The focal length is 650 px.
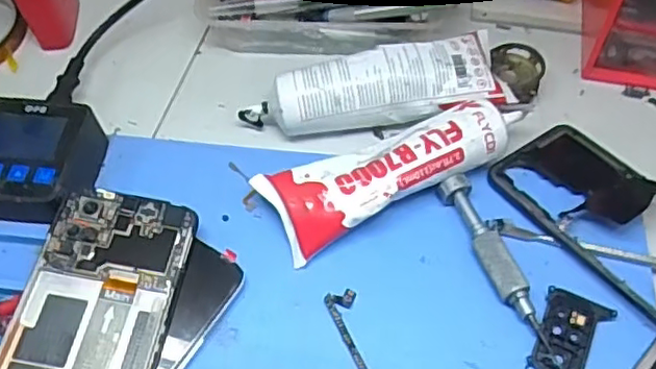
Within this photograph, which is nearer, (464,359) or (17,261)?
(464,359)

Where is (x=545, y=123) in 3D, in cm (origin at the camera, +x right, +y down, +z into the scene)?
(13.7, -3.8, 41.0)

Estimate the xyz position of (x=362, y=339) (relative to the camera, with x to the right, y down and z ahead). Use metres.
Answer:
(0.017, 0.077, 0.325)

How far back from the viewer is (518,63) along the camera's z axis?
42.6 cm

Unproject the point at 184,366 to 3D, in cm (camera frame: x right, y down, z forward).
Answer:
(-7.0, 8.9, 31.7)

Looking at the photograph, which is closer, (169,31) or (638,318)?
(638,318)

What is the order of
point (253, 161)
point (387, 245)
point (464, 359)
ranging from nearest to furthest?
point (464, 359), point (387, 245), point (253, 161)

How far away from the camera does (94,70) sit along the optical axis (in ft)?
1.46

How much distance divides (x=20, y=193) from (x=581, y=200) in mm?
306

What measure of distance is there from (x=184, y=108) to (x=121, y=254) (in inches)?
5.14

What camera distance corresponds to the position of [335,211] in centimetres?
34.1

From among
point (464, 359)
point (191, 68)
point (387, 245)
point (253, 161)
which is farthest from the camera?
point (191, 68)

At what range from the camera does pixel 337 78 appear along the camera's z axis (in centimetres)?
38.6

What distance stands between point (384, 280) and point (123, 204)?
144mm

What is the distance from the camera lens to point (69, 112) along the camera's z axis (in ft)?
1.23

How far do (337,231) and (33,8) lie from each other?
26.2 cm

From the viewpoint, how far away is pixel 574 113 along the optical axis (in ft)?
1.36

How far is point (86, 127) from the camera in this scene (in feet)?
1.22

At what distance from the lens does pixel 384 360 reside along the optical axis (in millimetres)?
319

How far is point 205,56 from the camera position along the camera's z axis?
45.3 cm

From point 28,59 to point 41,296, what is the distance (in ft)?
0.68

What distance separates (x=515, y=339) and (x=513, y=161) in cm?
10.9
